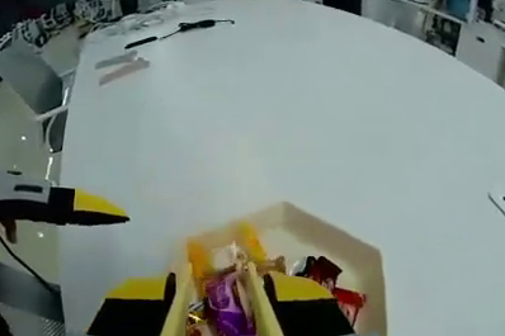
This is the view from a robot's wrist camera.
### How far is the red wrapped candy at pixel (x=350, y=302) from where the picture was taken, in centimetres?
19.6 cm

